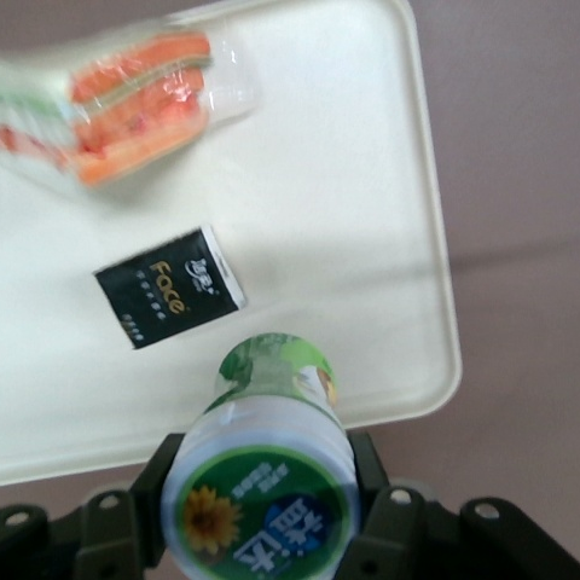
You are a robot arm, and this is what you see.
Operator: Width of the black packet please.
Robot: 0.052 meters
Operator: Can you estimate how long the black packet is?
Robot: 0.074 meters
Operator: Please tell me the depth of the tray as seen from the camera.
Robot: 0.284 meters
